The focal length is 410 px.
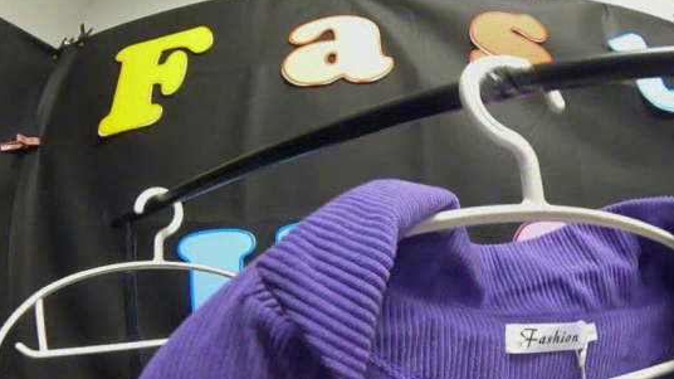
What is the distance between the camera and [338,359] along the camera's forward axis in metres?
0.103

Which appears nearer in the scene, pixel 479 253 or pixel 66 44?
pixel 479 253

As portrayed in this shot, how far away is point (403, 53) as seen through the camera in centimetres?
84.3

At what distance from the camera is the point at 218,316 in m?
0.136

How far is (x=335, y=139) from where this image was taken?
0.260 metres

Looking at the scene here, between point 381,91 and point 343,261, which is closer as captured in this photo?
point 343,261

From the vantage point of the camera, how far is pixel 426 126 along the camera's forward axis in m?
0.766

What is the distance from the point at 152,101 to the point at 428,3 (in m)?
0.700

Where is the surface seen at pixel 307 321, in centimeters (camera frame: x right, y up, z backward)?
(-0.9, -4.2, -10.8)

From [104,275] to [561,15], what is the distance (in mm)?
1291

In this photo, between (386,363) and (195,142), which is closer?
(386,363)

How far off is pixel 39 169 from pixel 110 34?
0.481 metres

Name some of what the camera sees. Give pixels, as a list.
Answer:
- empty white hanger (83, 314)

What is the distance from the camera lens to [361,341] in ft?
0.346

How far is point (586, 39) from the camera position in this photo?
80.5 cm

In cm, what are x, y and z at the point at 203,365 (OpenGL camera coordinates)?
(-5.0, -6.9, -12.6)

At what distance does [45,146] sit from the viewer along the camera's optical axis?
0.854 m

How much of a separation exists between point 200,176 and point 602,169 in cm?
74.6
